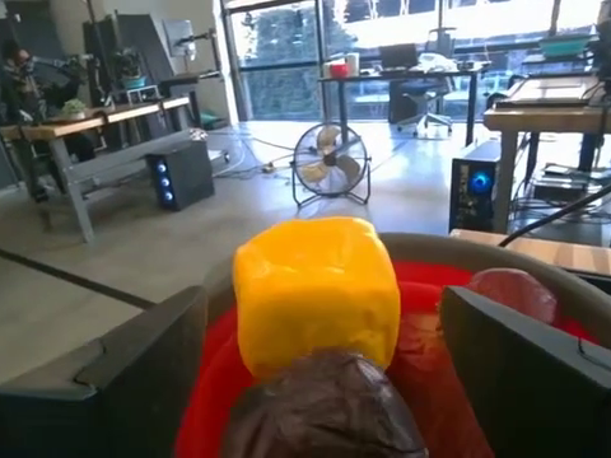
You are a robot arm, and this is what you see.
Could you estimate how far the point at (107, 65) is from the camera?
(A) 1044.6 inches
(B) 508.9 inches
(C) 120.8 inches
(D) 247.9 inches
C

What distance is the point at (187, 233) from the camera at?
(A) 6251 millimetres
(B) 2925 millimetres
B

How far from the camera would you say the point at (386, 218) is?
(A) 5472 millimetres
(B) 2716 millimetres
B

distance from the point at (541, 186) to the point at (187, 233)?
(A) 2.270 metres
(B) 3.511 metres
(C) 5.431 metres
A

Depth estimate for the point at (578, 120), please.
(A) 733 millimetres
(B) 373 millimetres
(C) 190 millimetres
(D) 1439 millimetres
D

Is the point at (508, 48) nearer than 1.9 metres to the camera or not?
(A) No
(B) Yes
A

